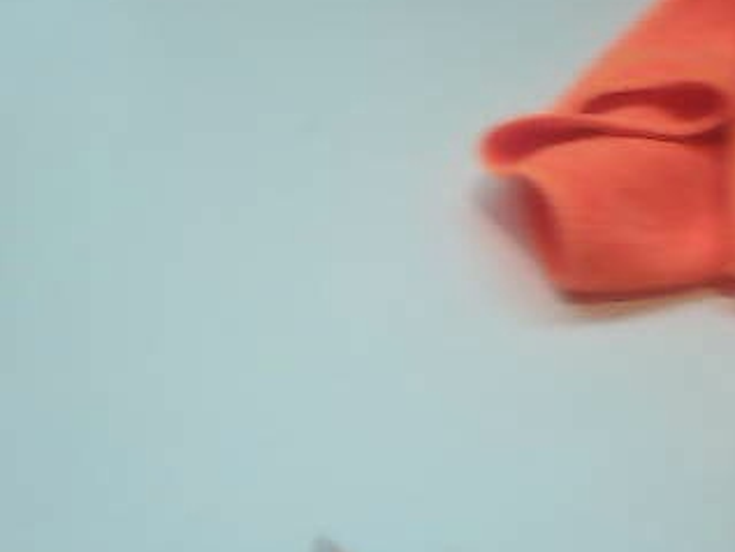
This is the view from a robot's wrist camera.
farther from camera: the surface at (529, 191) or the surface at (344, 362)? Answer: the surface at (529, 191)
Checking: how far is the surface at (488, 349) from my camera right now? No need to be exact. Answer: ~29 centimetres
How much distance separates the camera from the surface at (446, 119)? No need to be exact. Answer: ~38 centimetres
